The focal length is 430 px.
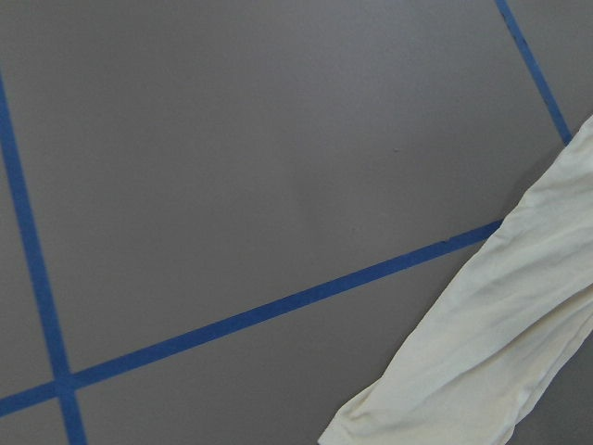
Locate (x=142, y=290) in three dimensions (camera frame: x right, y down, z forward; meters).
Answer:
(-0.100, 0.042, 0.279)

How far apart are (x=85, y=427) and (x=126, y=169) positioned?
0.540 ft

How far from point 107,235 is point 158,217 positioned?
0.035 m

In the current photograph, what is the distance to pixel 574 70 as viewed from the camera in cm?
36.1

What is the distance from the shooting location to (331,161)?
31.5 centimetres

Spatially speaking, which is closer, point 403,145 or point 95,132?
point 95,132

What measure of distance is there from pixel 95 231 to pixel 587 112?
391 millimetres

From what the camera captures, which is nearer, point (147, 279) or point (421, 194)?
point (147, 279)

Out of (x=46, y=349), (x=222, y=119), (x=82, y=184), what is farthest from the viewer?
(x=222, y=119)

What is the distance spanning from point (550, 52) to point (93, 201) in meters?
0.381

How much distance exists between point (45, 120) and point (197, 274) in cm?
15.0

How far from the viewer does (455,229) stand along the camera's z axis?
316 millimetres

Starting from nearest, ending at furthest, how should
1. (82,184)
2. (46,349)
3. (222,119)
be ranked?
(46,349) → (82,184) → (222,119)

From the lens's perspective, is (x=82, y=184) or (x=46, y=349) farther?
(x=82, y=184)

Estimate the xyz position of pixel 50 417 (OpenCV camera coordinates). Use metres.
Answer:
(-0.147, 0.115, 0.256)

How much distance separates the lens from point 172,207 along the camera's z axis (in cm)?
29.3

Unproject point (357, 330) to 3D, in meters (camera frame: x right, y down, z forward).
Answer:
(0.041, 0.071, 0.292)

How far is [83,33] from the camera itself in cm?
31.2

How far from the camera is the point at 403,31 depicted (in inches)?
13.66

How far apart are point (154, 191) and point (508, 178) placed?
262mm

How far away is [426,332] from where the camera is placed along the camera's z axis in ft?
0.960

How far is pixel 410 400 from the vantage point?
27.9 centimetres

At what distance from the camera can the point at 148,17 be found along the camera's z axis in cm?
32.1
